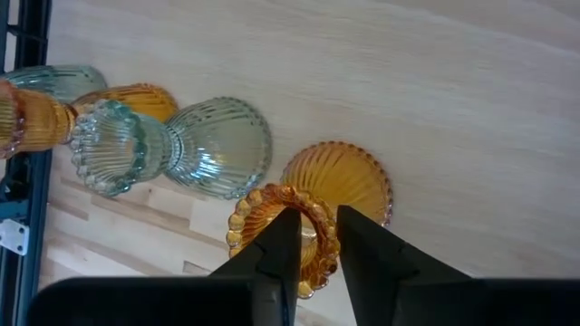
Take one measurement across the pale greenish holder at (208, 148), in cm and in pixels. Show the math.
Actual span ≈ 10.3 cm
Edge pixels: (72, 148), (271, 148)
Apparent span = 271 - 72 = 199 px
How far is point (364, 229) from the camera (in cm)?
8.3
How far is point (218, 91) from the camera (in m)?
0.199
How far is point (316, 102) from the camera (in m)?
0.178
